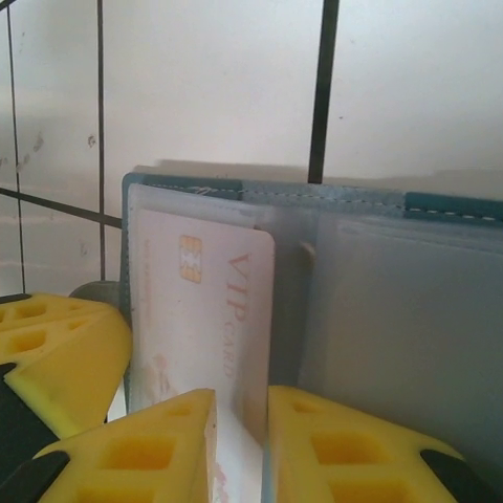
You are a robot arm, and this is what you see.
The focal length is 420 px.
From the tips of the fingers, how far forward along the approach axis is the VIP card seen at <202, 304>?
1.9 centimeters
